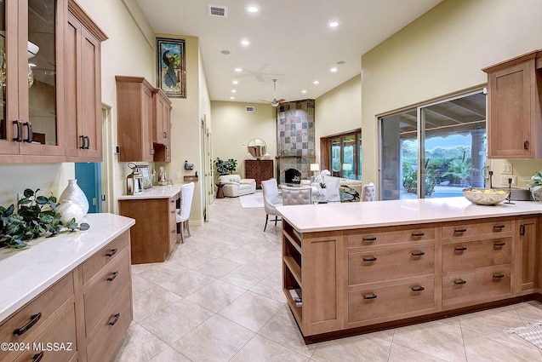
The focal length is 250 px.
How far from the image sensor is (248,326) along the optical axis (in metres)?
2.06

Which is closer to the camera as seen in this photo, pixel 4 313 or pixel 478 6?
pixel 4 313

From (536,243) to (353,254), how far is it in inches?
74.1

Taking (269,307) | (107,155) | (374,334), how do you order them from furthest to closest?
(107,155)
(269,307)
(374,334)

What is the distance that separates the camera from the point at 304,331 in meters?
1.76

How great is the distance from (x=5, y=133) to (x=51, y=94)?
1.51ft

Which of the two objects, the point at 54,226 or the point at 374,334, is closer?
the point at 54,226

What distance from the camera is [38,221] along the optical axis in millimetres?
1499

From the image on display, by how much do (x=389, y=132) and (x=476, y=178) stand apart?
1999 mm

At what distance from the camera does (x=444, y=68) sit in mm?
3724

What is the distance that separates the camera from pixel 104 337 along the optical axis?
1485 millimetres

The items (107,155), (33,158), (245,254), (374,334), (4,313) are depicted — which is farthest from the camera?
(245,254)

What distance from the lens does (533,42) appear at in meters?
2.70

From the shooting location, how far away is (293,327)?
2037 mm

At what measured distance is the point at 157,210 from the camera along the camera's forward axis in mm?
3345

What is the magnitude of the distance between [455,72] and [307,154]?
22.7 feet

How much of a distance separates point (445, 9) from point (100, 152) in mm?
4894

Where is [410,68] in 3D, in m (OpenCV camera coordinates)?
(2.41, -1.94, 4.31)

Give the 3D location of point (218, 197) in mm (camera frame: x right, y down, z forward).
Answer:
(-2013, 618, 9567)

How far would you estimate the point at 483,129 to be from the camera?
3446mm

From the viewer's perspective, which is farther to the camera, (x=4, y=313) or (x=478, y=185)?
(x=478, y=185)

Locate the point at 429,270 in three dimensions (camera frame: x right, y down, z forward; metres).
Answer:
(1.25, 0.71, 1.98)

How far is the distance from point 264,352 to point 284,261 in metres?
0.72
